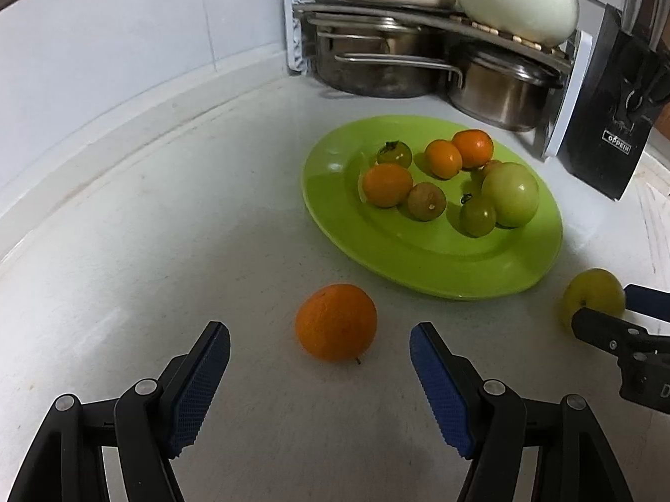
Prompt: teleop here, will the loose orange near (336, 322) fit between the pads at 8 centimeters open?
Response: yes

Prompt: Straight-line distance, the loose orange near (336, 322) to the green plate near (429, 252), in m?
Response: 0.091 meters

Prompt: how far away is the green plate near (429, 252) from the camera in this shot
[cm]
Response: 19.3 centimeters

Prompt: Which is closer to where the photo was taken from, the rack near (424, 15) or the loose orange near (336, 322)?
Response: the loose orange

